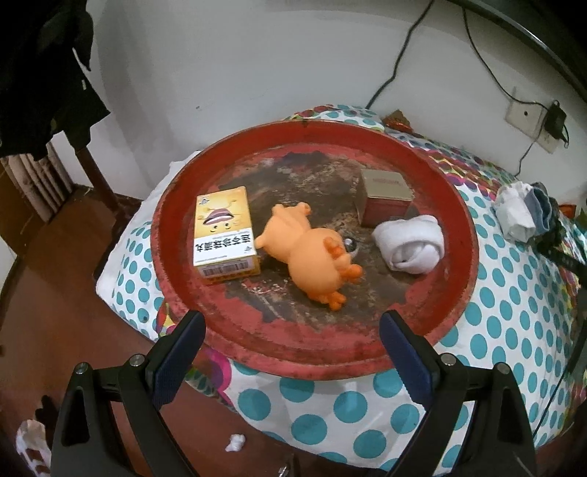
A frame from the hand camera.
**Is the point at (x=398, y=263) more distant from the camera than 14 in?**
no

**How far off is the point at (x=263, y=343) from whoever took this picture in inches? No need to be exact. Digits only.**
6

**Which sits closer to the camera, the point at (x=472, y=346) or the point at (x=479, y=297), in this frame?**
point at (x=472, y=346)

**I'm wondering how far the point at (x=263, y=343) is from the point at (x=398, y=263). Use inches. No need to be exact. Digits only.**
5

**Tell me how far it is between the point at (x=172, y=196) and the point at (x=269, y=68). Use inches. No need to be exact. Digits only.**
15

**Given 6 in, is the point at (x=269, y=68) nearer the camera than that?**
no

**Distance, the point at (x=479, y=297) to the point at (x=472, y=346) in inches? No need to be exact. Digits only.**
2

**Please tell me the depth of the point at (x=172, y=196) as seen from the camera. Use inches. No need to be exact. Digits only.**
8

